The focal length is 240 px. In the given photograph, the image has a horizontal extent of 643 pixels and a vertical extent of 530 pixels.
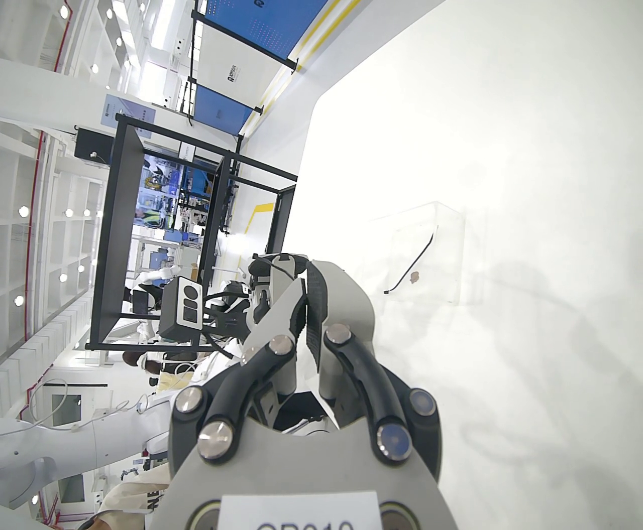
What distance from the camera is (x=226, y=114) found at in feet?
13.438

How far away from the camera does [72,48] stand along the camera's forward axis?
2740mm

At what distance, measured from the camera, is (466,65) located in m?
0.253

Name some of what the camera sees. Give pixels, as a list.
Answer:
- clear plastic box [453,251]

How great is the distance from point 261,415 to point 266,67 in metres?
4.220

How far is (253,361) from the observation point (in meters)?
0.080

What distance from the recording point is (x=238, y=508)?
0.155 ft

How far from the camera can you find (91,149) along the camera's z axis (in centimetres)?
291.7

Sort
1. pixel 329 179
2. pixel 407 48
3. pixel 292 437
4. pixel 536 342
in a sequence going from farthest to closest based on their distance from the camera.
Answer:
pixel 329 179 > pixel 407 48 > pixel 536 342 > pixel 292 437

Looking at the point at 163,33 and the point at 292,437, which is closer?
the point at 292,437

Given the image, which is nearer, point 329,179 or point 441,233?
point 441,233

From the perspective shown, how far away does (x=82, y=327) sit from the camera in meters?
3.967

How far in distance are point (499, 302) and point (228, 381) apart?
0.724 ft

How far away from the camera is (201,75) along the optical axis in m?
3.419

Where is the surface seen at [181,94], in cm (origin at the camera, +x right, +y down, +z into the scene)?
(-230.5, -308.4, 409.6)

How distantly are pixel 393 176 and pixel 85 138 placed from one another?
13.676ft

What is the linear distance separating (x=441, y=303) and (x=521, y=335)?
72 mm

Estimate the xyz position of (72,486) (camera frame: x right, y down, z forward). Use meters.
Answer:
(-3.245, 2.937, 2.963)
